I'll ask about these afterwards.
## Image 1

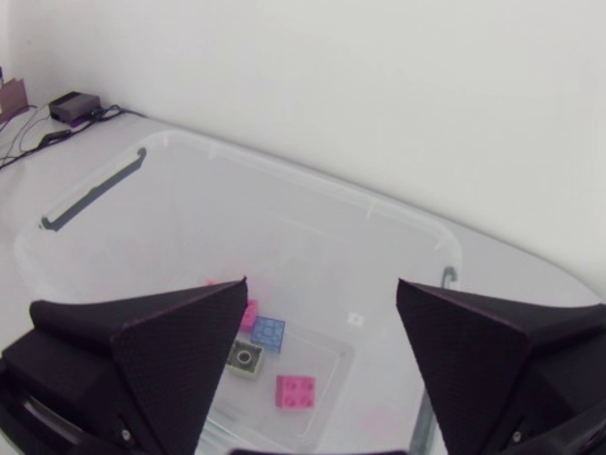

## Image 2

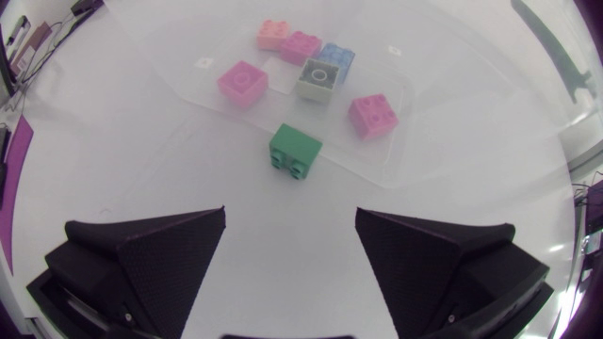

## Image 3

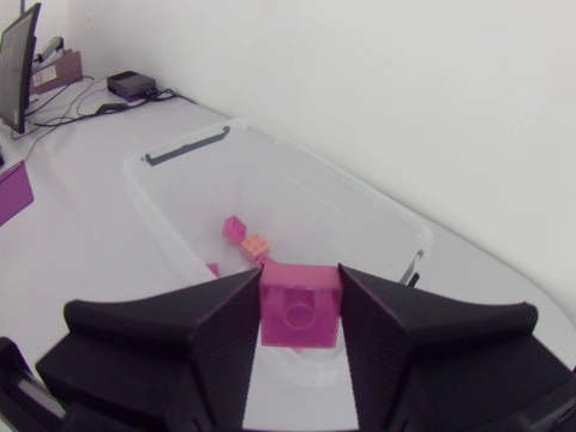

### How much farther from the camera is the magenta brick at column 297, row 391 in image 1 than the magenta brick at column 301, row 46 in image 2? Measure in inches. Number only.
2.2

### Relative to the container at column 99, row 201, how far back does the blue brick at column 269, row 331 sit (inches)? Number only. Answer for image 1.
3.2

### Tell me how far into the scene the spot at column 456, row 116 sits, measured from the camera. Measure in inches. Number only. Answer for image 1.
14.9

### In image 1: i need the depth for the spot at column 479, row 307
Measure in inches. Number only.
2.3

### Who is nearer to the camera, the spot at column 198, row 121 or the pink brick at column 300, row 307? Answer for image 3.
pink brick at column 300, row 307

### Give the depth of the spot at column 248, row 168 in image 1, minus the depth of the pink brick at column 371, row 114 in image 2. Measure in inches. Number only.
3.1

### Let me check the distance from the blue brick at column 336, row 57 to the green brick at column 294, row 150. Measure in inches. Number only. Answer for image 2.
4.3

